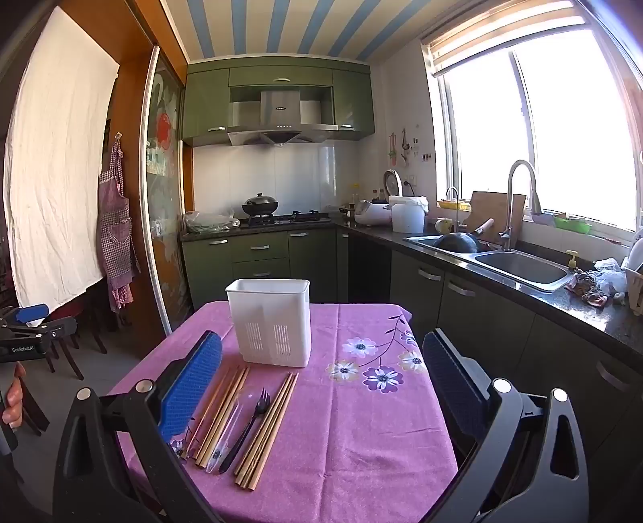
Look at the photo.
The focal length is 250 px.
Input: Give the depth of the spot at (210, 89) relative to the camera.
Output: Somewhere near 161 cm.
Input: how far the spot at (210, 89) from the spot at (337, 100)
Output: Around 116 cm, point to point.
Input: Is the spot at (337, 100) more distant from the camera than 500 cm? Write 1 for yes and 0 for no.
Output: 0
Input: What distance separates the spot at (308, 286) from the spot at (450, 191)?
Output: Estimated: 158 cm.
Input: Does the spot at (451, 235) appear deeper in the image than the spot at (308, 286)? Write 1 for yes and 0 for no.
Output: 1
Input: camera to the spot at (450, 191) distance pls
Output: Estimated at 154 cm.
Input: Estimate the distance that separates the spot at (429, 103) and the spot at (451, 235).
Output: Around 111 cm, point to point.
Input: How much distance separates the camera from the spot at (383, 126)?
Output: Estimated at 200 cm.
